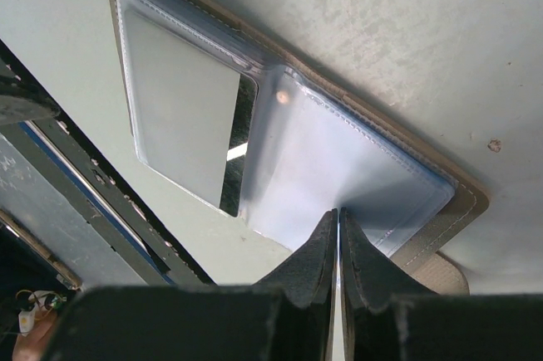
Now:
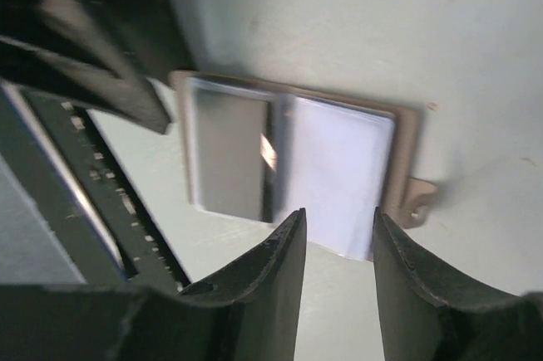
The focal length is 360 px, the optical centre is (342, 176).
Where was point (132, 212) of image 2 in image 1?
[144, 218]
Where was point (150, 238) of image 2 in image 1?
[168, 244]
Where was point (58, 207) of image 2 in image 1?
[85, 205]
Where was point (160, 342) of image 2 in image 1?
on the gripper
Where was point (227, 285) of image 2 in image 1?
on the gripper
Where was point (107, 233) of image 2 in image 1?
[133, 233]
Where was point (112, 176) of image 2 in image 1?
[114, 183]
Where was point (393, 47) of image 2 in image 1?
[414, 36]
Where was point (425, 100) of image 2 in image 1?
[479, 131]
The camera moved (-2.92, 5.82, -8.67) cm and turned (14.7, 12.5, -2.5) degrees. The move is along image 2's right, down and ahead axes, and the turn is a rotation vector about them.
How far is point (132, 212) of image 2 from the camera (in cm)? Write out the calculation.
Match in image 1: (144, 218)
Lens distortion: small
Without the rotation = (144, 218) rotated by (-14.7, -12.5, 2.5) degrees = (1, 321)
Shift in x = 1 - 132 = -131 px
Pixels from centre = 1 - 342 = -341 px
Depth = (focal length · move right - pixels from centre · move ahead) / shift = (360 · (-2.92) - (-341) · (-8.67)) / (-131) = (-1051.2 - 2956.47) / (-131) = -4007.67 / (-131) = 30.6 cm
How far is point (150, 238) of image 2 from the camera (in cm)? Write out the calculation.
Match in image 1: (168, 244)
Lens distortion: small
Without the rotation = (168, 244) rotated by (-14.7, -12.5, 2.5) degrees = (28, 355)
Shift in x = 28 - 150 = -122 px
Pixels from centre = 28 - 342 = -314 px
Depth = (focal length · move right - pixels from centre · move ahead) / shift = (360 · (-2.92) - (-314) · (-8.67)) / (-122) = (-1051.2 - 2722.38) / (-122) = -3773.58 / (-122) = 30.9 cm
